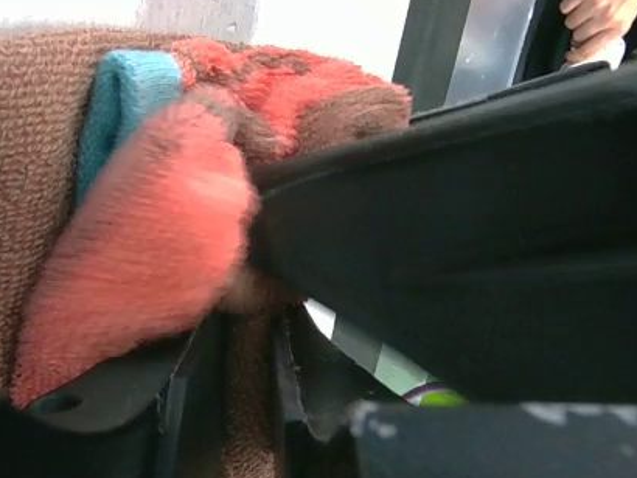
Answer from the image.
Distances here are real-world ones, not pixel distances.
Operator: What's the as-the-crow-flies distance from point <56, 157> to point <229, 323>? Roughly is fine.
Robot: about 5 cm
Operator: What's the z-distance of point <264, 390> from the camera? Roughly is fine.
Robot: about 12 cm
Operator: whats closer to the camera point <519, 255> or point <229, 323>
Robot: point <519, 255>
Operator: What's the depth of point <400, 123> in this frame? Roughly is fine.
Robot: about 12 cm
